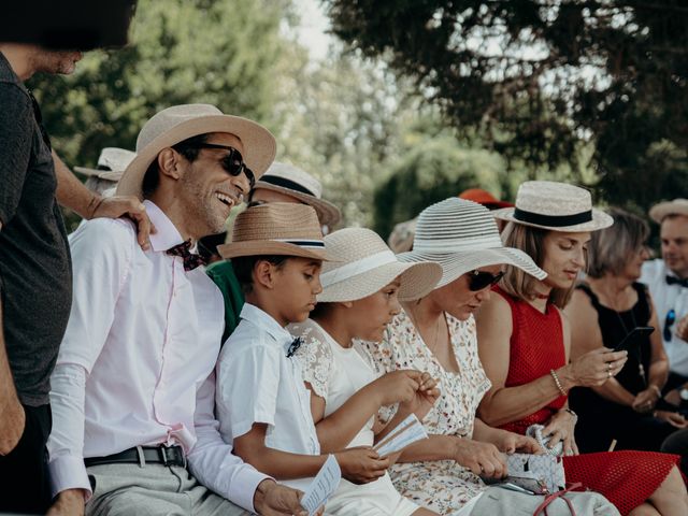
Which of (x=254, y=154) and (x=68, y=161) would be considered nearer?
(x=254, y=154)

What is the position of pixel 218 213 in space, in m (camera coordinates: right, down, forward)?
(-0.45, -0.16, 3.56)

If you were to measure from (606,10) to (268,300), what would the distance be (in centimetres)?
501

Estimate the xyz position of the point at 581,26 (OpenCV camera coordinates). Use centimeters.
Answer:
(183, -179, 773)

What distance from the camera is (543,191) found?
18.0ft

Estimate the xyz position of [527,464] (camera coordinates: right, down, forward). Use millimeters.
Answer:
(776, 876, 4234)

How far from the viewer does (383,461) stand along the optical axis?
3.47 m

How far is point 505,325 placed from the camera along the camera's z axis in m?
5.02

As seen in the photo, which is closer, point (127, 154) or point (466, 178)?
point (127, 154)

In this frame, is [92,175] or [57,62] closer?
[57,62]

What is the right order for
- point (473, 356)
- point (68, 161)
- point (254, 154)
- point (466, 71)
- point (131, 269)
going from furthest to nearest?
point (68, 161)
point (466, 71)
point (473, 356)
point (254, 154)
point (131, 269)

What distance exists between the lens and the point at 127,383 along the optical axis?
3189mm

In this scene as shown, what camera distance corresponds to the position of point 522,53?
8.23 m

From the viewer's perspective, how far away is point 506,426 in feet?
16.3

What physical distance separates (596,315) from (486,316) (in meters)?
1.62

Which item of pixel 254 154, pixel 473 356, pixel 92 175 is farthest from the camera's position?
pixel 92 175

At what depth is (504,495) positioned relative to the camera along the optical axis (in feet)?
13.1

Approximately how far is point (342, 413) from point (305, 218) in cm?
77

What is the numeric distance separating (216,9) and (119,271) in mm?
19780

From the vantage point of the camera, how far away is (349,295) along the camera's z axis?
396 centimetres

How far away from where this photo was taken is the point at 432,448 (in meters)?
4.20

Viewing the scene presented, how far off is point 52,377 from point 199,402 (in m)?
0.72

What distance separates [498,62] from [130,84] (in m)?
12.4
